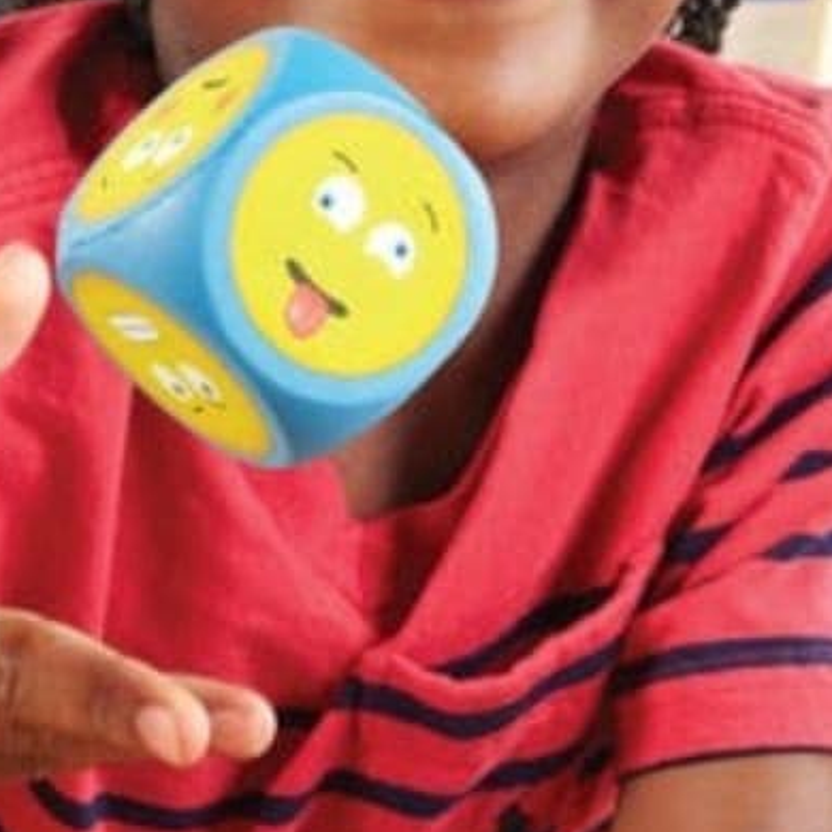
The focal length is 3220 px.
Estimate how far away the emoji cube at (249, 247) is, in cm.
61.3
